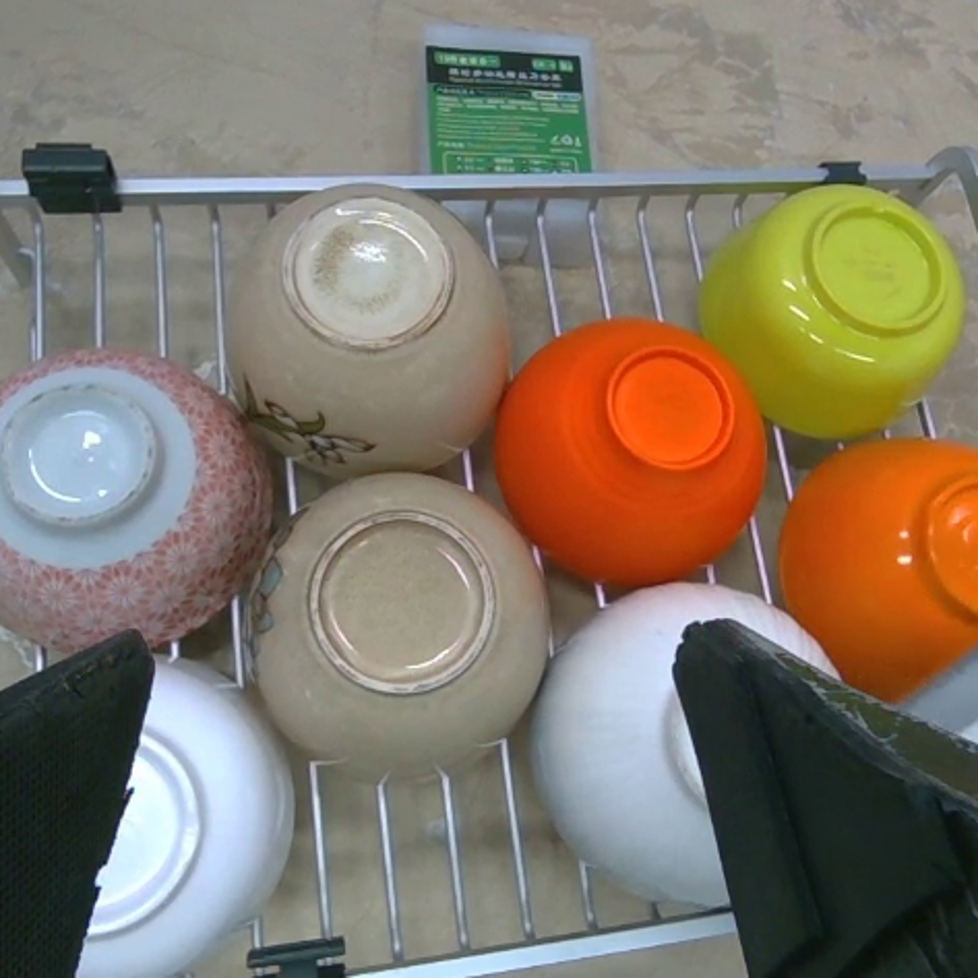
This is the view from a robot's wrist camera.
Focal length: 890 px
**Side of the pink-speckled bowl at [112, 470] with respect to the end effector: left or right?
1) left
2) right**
1)

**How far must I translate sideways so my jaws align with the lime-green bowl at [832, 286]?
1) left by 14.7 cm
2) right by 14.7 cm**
2)

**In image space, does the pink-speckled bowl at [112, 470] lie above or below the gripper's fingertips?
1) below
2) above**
2)

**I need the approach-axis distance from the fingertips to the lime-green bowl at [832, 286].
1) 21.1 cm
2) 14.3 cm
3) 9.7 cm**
1)

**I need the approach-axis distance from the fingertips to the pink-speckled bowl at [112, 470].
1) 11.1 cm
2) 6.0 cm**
1)

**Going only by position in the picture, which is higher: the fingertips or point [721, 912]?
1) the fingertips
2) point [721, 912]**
1)

